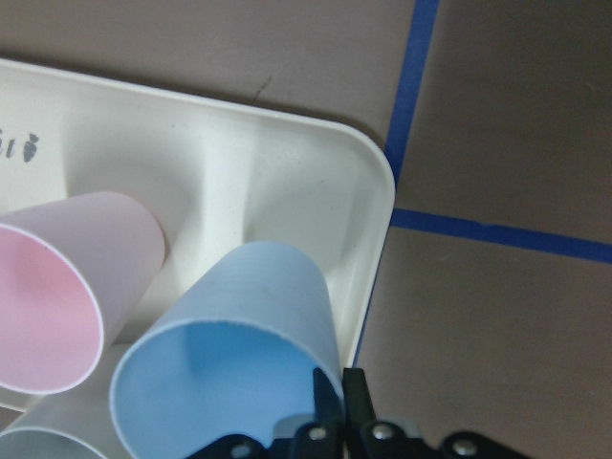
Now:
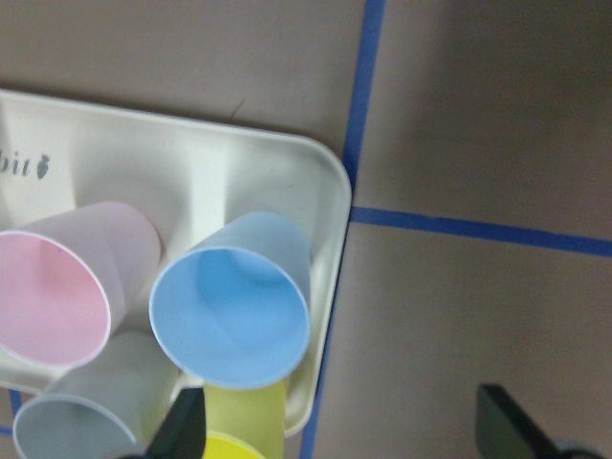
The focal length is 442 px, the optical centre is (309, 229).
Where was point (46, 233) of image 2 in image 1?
[29, 228]
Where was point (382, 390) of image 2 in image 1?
[412, 420]
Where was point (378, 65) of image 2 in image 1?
[436, 40]
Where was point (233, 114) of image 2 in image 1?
[258, 93]
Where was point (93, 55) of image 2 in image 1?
[94, 17]
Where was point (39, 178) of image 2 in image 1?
[26, 161]
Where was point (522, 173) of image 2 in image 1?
[598, 177]
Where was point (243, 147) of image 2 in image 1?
[268, 134]
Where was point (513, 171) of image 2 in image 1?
[586, 174]
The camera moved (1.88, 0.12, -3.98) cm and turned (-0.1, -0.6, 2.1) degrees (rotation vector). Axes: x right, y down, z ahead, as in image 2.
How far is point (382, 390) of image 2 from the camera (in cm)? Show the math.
Match in image 1: (412, 420)
Lens distortion: small
Without the rotation = (412, 420) rotated by (0.1, 0.6, -2.1) degrees = (424, 416)
Disparity in x = 424 - 382 = 42 px
Pixels from centre = 424 - 309 = 115 px
Depth = (focal length * move right - pixels from centre * move ahead) / disparity = (442 * 1.88 - 115 * (-3.98)) / 42 = (830.96 - (-457.7)) / 42 = 1288.66 / 42 = 30.7 cm
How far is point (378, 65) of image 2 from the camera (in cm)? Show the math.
Match in image 1: (436, 40)
Lens distortion: small
Without the rotation = (436, 40) rotated by (0.1, 0.6, -2.1) degrees = (434, 34)
Disparity in x = 434 - 378 = 56 px
Pixels from centre = 434 - 309 = 125 px
Depth = (focal length * move right - pixels from centre * move ahead) / disparity = (442 * 1.88 - 125 * (-3.98)) / 56 = (830.96 - (-497.5)) / 56 = 1328.46 / 56 = 23.7 cm
